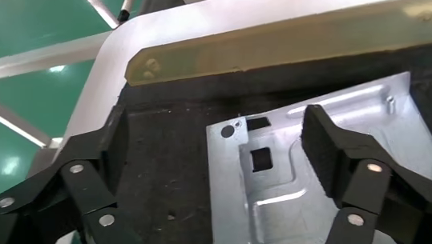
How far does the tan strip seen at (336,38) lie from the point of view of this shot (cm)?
Maybe 24.0 cm.
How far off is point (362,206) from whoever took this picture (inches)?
Approximately 3.9 in.
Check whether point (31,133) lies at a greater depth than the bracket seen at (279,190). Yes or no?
Yes.
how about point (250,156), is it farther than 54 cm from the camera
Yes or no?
No.
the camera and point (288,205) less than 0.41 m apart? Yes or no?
Yes.
